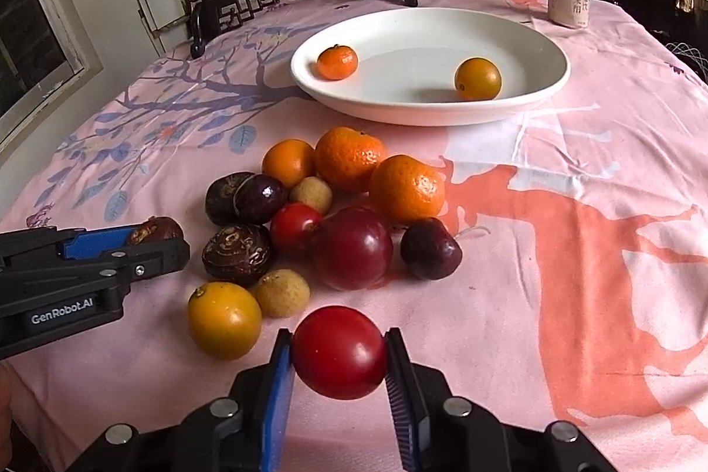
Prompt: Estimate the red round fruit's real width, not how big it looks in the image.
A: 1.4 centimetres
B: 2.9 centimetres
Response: B: 2.9 centimetres

